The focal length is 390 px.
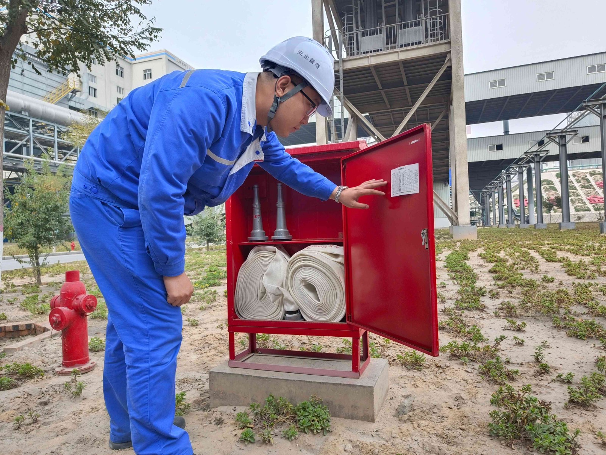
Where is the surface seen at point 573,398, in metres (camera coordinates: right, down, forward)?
(1.76, 1.11, 2.55)

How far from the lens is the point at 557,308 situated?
194 inches

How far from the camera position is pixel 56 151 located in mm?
26406

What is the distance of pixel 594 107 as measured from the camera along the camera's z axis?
16641 mm

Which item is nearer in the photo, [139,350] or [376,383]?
[139,350]

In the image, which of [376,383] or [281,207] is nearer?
[376,383]

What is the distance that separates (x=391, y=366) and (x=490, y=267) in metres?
6.12

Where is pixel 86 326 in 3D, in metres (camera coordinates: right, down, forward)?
(-2.09, 0.96, 3.80)

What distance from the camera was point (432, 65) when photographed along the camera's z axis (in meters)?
15.5

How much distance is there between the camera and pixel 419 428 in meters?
2.41

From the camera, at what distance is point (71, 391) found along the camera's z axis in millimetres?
3193

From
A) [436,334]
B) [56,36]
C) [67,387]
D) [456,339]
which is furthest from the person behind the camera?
[56,36]

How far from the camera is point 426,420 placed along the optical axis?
251 cm

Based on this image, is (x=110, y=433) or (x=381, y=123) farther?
(x=381, y=123)

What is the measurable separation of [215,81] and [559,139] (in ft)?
75.2

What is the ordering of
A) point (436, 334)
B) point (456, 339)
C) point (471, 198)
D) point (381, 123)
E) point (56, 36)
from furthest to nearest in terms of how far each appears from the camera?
point (471, 198) → point (381, 123) → point (56, 36) → point (456, 339) → point (436, 334)

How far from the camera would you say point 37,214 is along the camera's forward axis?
9281 millimetres

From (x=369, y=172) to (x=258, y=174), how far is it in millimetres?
1203

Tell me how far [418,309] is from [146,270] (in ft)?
4.95

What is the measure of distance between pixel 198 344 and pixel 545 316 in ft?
13.7

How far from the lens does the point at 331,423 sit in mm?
2568

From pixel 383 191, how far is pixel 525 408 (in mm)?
1560

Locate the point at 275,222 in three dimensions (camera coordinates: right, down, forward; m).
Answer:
(-0.26, -0.05, 3.61)
